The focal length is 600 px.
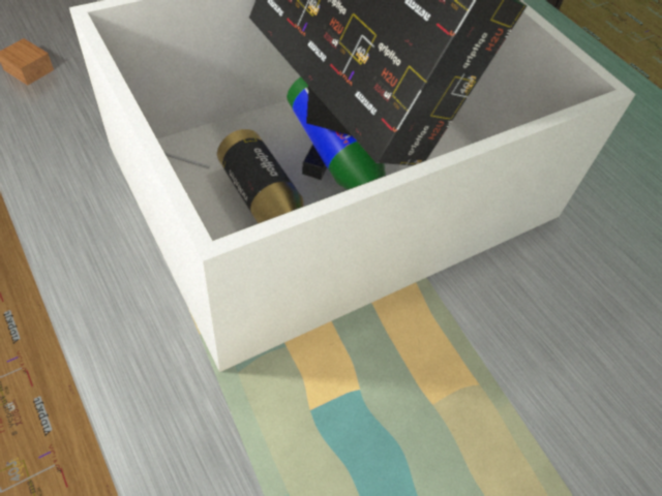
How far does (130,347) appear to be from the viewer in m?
0.526

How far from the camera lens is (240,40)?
0.628 m

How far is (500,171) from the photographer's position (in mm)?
500

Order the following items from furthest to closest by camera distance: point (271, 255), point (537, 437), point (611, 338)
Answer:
point (611, 338)
point (537, 437)
point (271, 255)

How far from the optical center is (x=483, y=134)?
27.67 inches

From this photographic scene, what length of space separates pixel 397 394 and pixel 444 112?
241 millimetres

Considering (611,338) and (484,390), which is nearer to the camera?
(484,390)

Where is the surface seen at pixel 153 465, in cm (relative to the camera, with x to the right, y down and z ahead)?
(-13.9, 17.1, 47.0)

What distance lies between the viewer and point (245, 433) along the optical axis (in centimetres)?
49.0

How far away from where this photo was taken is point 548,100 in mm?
595

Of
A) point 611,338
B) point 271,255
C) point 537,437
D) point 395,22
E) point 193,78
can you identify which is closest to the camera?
point 271,255

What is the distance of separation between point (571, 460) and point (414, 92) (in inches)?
12.97

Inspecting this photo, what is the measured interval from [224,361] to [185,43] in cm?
31.8

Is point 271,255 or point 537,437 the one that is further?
point 537,437

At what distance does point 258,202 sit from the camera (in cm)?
56.7

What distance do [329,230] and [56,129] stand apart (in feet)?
1.335

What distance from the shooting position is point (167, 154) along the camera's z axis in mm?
655

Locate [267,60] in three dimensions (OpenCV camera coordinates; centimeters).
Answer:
(-7.1, -20.9, 66.6)

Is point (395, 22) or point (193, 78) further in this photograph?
point (193, 78)

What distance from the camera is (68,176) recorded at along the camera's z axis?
0.634 meters

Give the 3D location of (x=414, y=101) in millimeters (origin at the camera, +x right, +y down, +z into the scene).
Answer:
(61, -107, 439)

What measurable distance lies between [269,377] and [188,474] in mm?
101

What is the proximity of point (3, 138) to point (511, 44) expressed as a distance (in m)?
0.552
